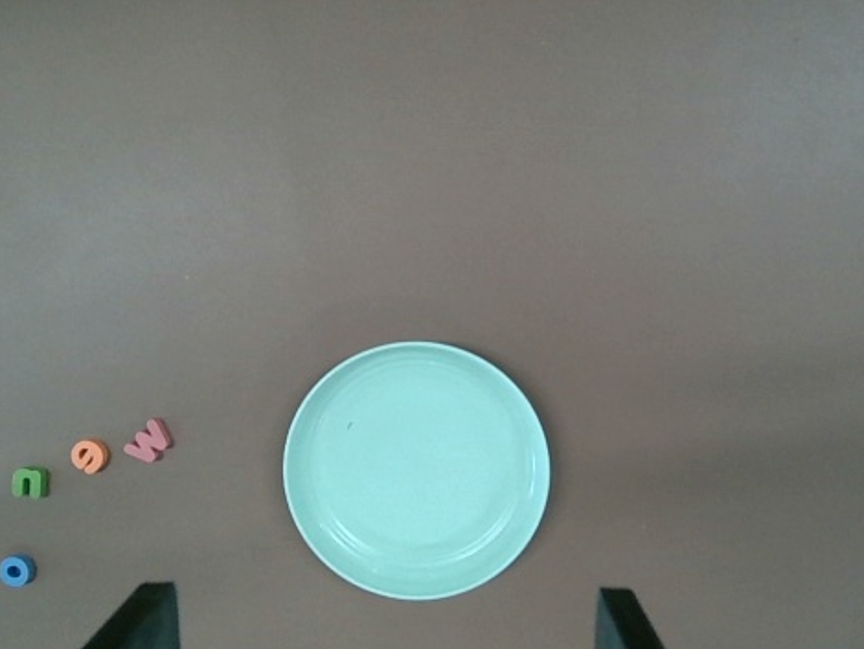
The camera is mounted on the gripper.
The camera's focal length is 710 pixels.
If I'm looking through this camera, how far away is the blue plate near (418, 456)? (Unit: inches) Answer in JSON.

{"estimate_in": 21.6}

